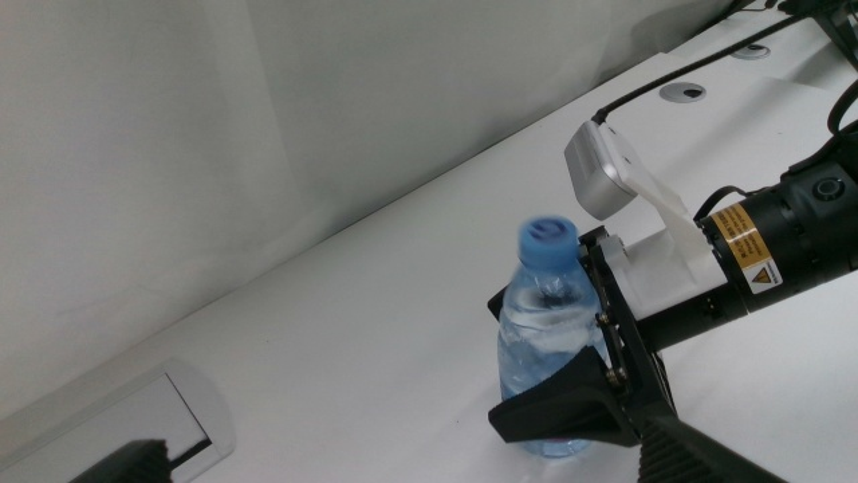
Reading the image line by line, starting at the top like a page of text, which of the blue cap near (x=550, y=232) or the bottle near (x=553, y=307) comes earlier?
A: the bottle
B: the blue cap
B
If the picture were mirrored top-to-bottom, would the bottle near (x=553, y=307) then sit nearer the bottom edge than the blue cap near (x=550, y=232)?
A: no
B: yes
A
